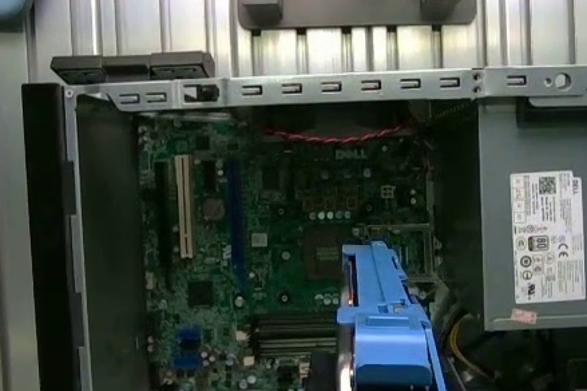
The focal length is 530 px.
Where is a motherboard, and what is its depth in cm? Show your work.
Position in the image: (250, 208)
Endpoints: (144, 258), (433, 245)
Size in the image = sqrt((433 - 144)^2 + (258 - 245)^2) = 289 px
Physical size: about 24.4 cm
Distance from the camera = focal length * physical size / size in the image = 530 * 24.4 / 289 = 44.7 cm
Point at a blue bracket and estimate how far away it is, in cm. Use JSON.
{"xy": [399, 382], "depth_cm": 11.8}
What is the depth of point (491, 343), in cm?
46.5
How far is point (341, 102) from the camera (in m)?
0.305
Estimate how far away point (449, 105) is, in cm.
37.4
